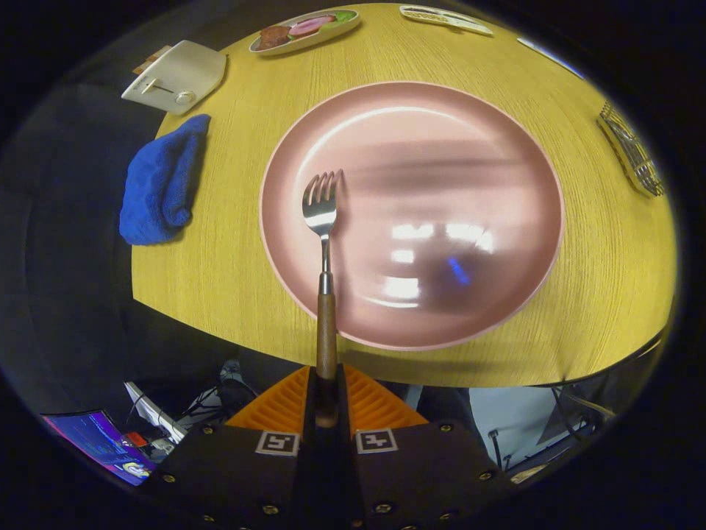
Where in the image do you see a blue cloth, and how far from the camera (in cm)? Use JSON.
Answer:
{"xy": [160, 184], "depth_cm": 19.7}

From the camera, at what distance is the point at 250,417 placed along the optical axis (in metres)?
0.074

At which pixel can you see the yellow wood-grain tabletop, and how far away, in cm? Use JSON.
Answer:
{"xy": [233, 243], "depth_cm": 22.6}

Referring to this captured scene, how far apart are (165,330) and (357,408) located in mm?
624

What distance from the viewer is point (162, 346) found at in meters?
0.458

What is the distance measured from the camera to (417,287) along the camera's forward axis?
158 millimetres

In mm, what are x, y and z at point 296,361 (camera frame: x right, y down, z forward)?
(-52, 104, 207)

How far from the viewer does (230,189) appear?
0.226m

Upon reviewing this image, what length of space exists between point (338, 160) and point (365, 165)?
0.077ft

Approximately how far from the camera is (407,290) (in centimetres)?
16.1

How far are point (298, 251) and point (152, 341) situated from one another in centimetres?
57.9

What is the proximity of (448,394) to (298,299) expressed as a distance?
44.6 centimetres

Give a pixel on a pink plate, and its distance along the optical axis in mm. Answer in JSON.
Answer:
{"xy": [440, 147], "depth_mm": 150}

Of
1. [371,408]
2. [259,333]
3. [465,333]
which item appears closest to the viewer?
[371,408]

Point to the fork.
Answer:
[322, 250]

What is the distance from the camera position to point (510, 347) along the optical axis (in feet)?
0.470

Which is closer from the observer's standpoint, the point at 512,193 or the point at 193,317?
the point at 512,193

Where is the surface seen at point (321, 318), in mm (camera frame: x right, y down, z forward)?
(-19, 38, 145)

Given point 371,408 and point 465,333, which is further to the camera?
point 465,333

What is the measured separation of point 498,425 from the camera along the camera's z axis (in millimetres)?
699

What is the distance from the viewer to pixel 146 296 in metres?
0.308

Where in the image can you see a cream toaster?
(174, 77)
